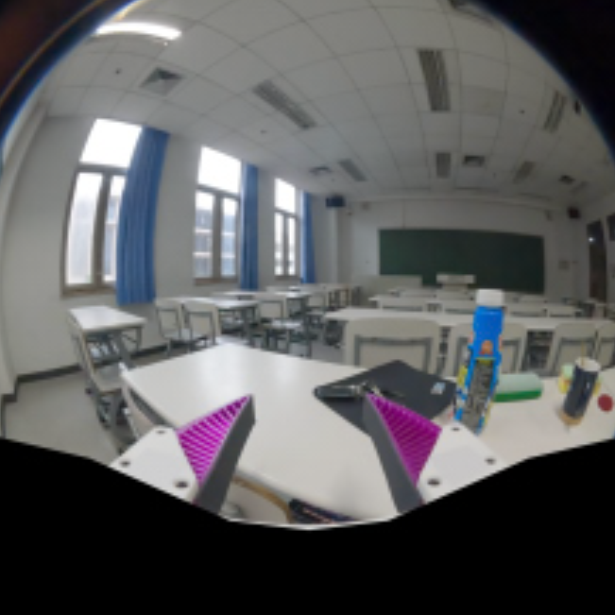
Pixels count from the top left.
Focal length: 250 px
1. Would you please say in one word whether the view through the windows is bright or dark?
Bright
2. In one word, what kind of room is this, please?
Classroom
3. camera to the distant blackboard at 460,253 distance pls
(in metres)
5.58 metres.
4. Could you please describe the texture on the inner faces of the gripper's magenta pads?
Parallel raised ridges
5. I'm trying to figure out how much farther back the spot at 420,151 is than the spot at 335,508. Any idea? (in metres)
3.18 metres.
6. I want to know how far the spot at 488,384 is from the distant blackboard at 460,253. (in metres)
6.73 metres.
